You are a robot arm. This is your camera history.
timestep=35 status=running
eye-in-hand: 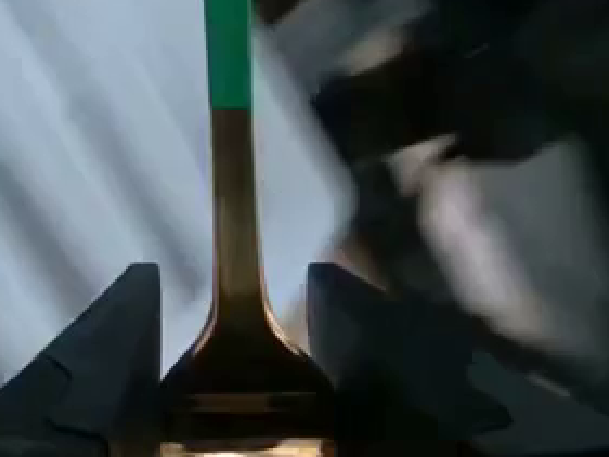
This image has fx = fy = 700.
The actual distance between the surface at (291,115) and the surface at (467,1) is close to 20.7 cm.
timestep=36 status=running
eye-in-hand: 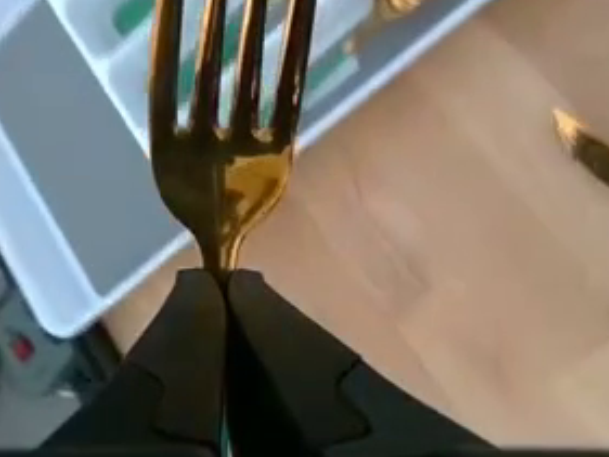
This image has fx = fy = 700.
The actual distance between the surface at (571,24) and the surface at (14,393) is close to 147.4 cm.
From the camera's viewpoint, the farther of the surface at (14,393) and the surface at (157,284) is the surface at (14,393).
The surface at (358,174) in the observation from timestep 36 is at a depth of 40.9 cm.
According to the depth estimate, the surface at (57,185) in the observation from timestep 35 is 31.5 cm from the camera.
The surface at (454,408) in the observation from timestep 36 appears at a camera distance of 39.7 cm.
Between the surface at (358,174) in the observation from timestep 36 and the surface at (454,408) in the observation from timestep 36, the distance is 13.4 cm.
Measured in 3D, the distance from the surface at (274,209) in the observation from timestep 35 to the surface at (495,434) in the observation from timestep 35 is 34.1 cm.
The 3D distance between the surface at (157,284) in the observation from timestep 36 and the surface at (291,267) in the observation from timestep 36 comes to 9.2 cm.
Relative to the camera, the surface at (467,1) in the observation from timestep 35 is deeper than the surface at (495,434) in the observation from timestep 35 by 17.9 cm.
